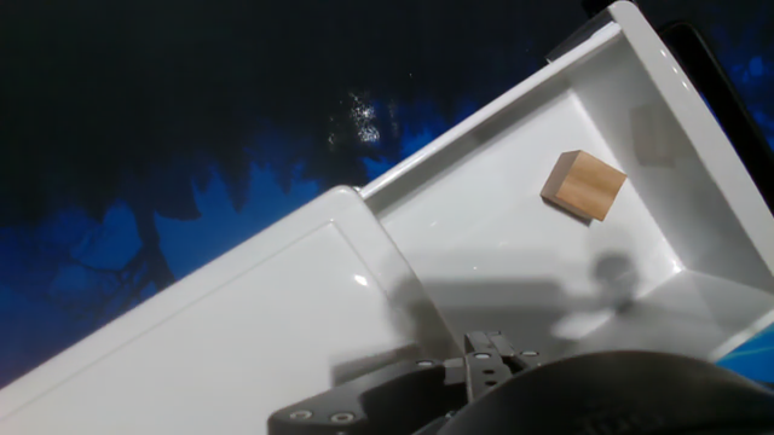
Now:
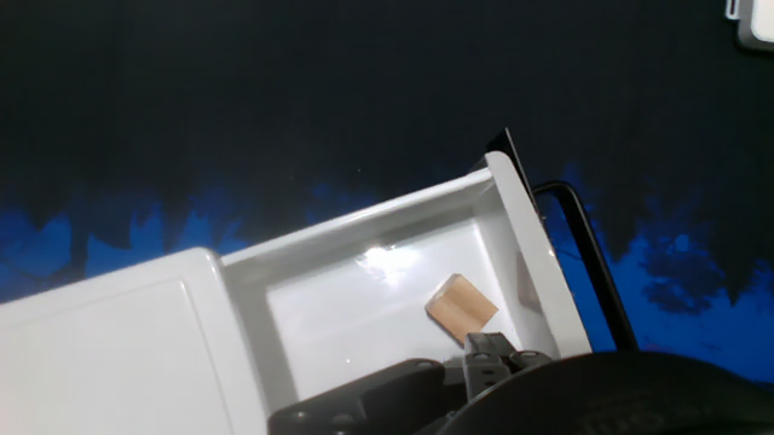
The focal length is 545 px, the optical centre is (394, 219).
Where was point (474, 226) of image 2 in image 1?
[573, 97]
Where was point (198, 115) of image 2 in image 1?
[226, 60]
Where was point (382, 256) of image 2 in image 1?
[483, 155]
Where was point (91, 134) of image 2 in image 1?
[120, 110]
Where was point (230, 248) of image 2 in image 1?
[301, 191]
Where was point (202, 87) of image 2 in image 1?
[220, 28]
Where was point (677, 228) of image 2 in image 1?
[749, 53]
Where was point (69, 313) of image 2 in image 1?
[228, 286]
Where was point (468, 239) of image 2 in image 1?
[569, 113]
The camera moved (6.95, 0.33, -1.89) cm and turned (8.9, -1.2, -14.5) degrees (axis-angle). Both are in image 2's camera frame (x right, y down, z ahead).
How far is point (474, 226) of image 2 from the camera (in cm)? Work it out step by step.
Same point in image 1: (573, 97)
Lens distortion: small
Corrected for the turn = (573, 97) rotated by (-8.9, 1.2, 14.5) degrees = (597, 231)
Parallax in x = 597 − 474 = 123 px
Pixels from centre = 597 − 394 = 203 px
Depth = (focal length × move right − pixels from centre × move ahead) / parallax = (545 × 6.95 − 203 × (-1.89)) / 123 = (3787.75 − (-383.67)) / 123 = 4171.42 / 123 = 33.9 cm
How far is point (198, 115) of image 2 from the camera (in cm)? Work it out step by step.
Same point in image 1: (226, 60)
Lens distortion: small
Corrected for the turn = (226, 60) rotated by (-8.9, 1.2, 14.5) degrees = (277, 115)
Parallax in x = 277 − 198 = 79 px
Pixels from centre = 277 − 394 = -117 px
Depth = (focal length × move right − pixels from centre × move ahead) / parallax = (545 × 6.95 − (-117) × (-1.89)) / 79 = (3787.75 − 221.13) / 79 = 3566.62 / 79 = 45.1 cm
